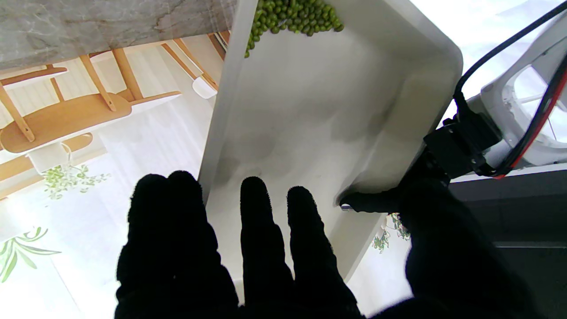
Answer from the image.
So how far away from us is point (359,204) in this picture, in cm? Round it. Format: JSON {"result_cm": 27}
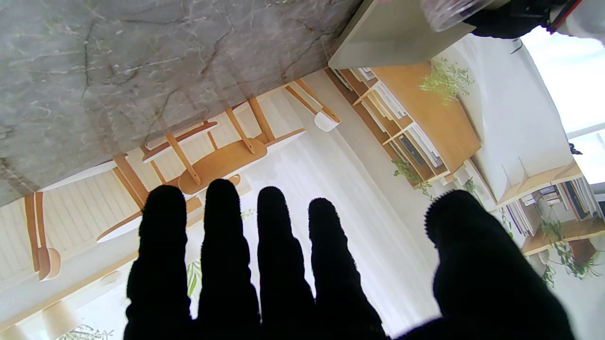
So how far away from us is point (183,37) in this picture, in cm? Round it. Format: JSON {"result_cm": 25}
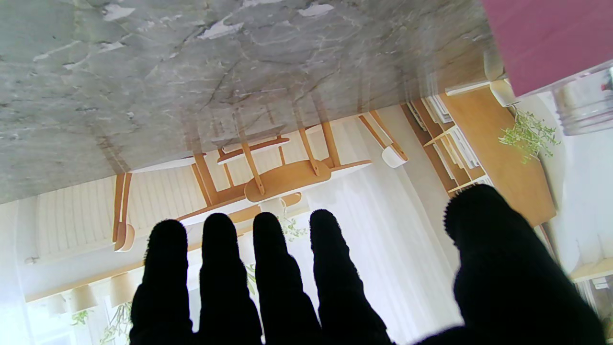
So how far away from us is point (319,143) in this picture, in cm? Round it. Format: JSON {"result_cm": 56}
